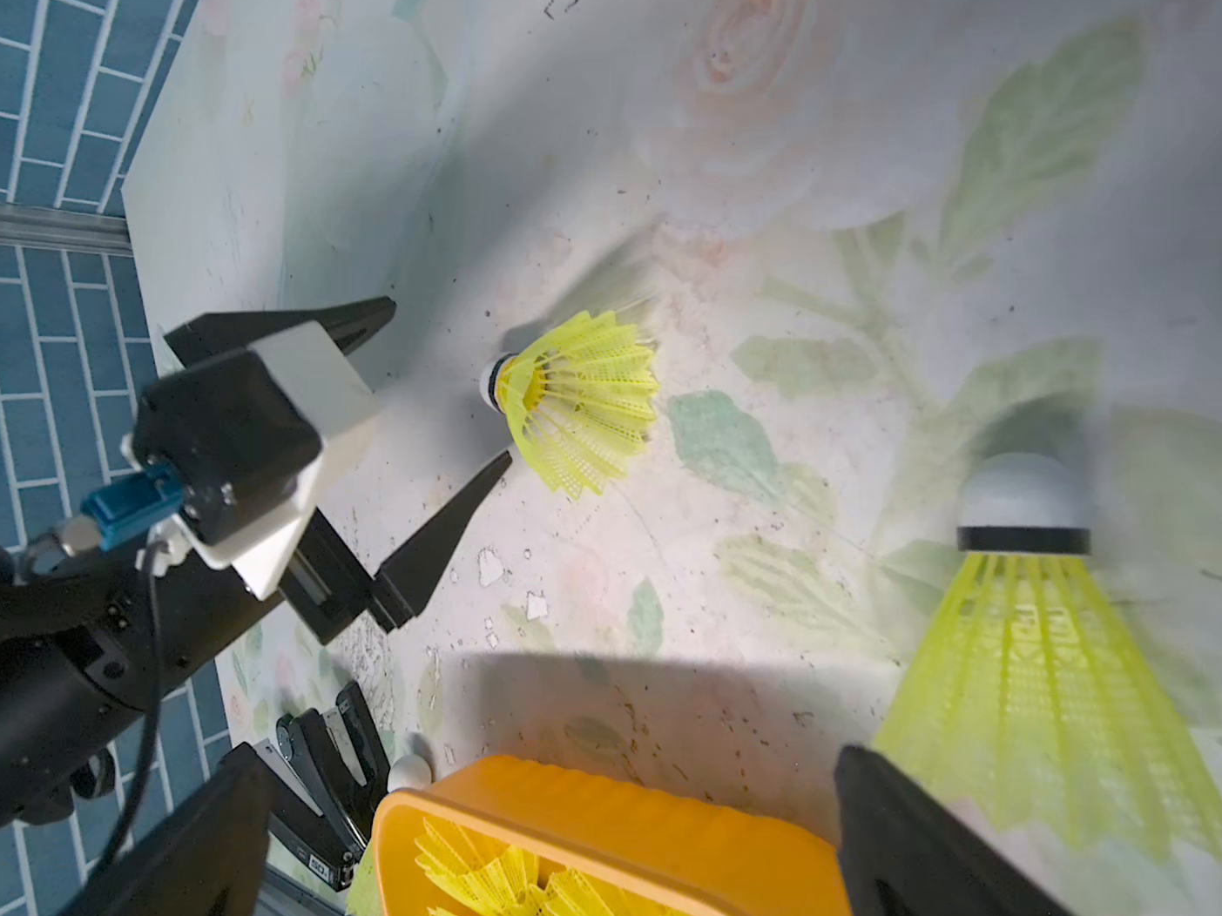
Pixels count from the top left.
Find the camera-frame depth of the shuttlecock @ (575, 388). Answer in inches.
10.2 inches
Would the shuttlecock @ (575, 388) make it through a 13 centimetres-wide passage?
Yes
